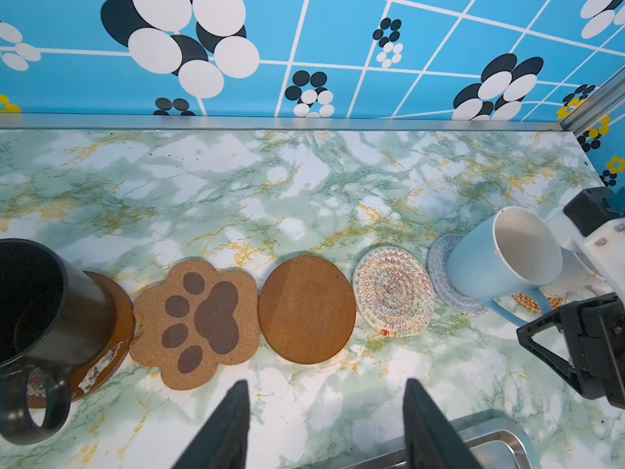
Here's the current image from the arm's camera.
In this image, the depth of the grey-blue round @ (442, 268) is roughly 40 cm.
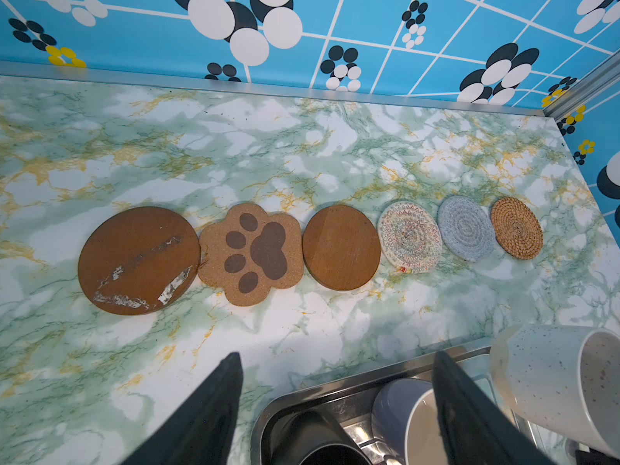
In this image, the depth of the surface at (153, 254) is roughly 31 cm.
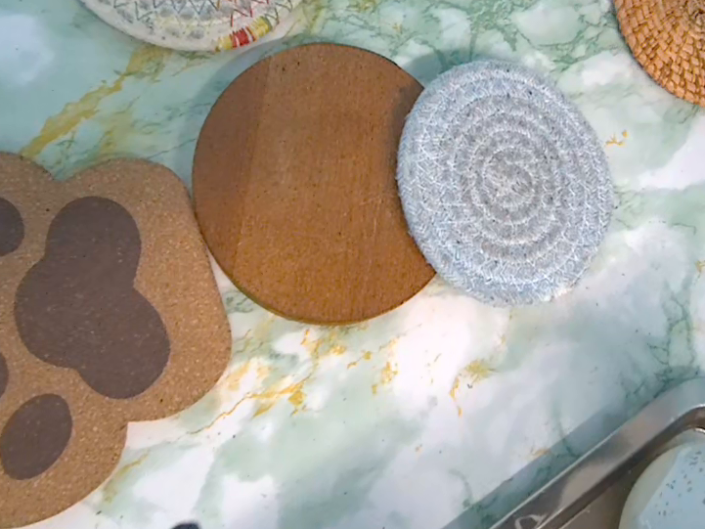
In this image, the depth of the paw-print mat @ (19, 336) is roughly 25 cm.
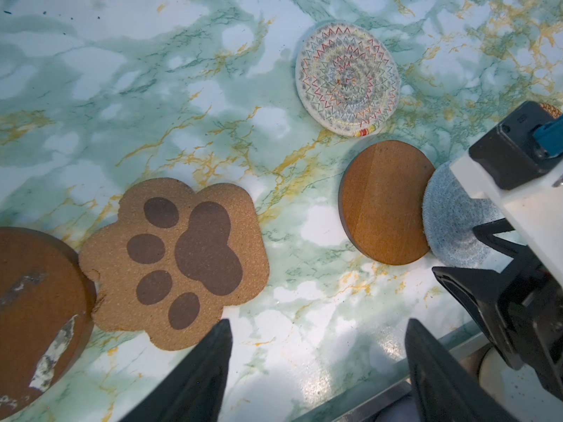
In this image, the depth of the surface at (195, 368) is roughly 8 cm.
